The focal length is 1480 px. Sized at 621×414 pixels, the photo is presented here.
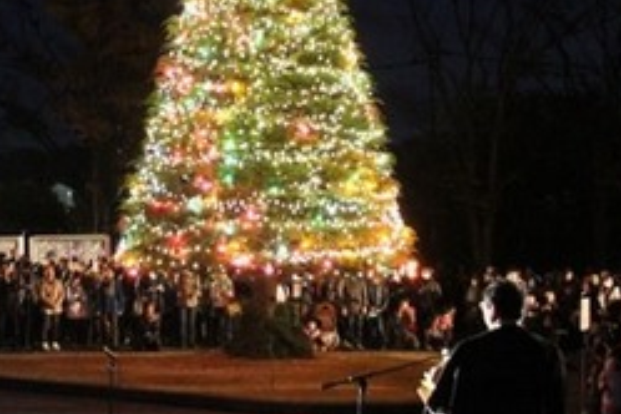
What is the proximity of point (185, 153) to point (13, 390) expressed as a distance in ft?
18.3

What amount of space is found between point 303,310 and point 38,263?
18.4 ft

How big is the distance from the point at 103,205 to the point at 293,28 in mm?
19351

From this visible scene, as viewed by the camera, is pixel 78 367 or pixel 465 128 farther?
pixel 465 128

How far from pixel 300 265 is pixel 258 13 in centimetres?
447

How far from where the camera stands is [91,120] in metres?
43.0

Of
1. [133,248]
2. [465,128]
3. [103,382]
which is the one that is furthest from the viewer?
[465,128]

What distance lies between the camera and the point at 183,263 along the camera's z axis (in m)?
26.2

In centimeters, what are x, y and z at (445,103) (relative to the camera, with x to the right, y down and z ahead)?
(393, -303, 4341)

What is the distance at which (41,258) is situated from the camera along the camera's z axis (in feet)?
105

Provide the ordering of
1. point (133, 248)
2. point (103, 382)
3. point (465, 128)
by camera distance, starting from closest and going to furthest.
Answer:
point (103, 382) < point (133, 248) < point (465, 128)

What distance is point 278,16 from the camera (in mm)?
25985

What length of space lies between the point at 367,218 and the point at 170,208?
137 inches

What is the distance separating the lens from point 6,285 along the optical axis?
28524mm

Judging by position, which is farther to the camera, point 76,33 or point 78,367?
point 76,33

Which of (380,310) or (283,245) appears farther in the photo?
(380,310)

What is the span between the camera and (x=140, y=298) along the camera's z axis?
28848mm

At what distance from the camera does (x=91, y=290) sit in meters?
28.7

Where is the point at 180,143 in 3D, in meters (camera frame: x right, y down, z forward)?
(-2.31, -1.13, 26.26)

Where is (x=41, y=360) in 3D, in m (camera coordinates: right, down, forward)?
(-4.76, 2.71, 26.14)

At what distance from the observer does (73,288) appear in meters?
28.4

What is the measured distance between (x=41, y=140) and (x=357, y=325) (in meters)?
19.8

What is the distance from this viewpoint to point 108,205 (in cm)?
4450
